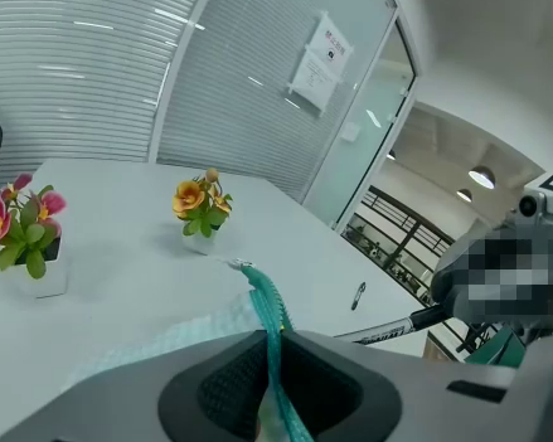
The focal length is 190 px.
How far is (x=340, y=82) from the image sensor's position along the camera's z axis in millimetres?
1052

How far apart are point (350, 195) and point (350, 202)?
2.93 inches

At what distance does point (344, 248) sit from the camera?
0.666 meters

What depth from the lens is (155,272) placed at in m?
0.268

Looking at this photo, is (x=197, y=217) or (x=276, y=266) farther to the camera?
(x=276, y=266)

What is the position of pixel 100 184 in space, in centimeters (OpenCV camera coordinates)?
(-47.8, -11.1, 40.5)

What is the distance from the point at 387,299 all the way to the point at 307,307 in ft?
0.979

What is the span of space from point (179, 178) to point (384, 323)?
2.506 feet

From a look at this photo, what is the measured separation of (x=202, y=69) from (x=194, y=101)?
127 millimetres

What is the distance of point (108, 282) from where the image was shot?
212mm

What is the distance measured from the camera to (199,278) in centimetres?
29.8

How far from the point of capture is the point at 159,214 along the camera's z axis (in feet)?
1.329

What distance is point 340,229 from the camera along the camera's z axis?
2322 millimetres

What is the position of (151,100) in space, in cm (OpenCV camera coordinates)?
(-44.0, -44.6, 55.5)

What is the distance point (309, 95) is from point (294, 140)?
0.892 feet

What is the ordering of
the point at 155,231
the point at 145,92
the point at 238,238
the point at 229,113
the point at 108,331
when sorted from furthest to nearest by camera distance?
the point at 229,113 > the point at 145,92 > the point at 238,238 > the point at 155,231 > the point at 108,331

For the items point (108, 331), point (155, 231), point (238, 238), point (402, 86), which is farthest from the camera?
point (402, 86)

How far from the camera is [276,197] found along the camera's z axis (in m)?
0.870

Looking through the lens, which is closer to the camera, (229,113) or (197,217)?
(197,217)

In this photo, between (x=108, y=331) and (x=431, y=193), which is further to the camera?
(x=431, y=193)

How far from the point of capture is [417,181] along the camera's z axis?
13.153 feet

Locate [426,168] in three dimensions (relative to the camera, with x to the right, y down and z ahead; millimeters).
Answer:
(3317, -1236, 3590)

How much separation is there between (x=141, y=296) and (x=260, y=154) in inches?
36.38
